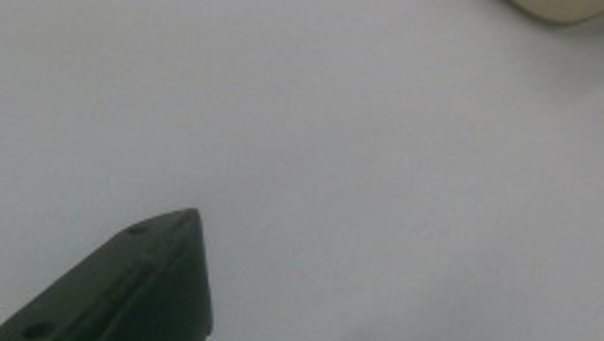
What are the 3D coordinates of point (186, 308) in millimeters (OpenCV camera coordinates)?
(-16, 20, 85)

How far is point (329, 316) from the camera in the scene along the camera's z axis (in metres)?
0.148

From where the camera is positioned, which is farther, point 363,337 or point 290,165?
point 290,165

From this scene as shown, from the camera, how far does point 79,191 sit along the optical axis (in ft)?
0.572

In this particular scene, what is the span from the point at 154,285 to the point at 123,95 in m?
0.138

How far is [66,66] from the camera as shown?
0.212 metres

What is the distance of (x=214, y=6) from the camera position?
241 millimetres

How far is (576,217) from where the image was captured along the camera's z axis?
0.561 ft

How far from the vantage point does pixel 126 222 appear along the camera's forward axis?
0.167m

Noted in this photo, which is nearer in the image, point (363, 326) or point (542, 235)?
point (363, 326)

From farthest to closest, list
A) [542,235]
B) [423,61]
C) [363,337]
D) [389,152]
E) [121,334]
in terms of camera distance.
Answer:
1. [423,61]
2. [389,152]
3. [542,235]
4. [363,337]
5. [121,334]

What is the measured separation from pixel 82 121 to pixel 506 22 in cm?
17.6

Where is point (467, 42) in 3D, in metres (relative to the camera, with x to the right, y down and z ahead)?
(0.070, -0.054, 0.233)

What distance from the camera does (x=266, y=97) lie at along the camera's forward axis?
0.670 ft

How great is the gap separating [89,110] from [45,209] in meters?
0.041

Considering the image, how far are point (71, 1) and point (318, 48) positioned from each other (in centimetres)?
9.6

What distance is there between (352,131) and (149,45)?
0.083 meters

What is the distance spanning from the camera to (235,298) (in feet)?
0.496

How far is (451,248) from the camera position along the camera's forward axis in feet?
0.532

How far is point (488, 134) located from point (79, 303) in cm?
15.9

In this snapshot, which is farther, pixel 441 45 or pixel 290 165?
pixel 441 45

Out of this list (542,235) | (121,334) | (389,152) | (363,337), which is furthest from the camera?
(389,152)

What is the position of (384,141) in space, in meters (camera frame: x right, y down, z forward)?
(0.028, -0.010, 0.192)
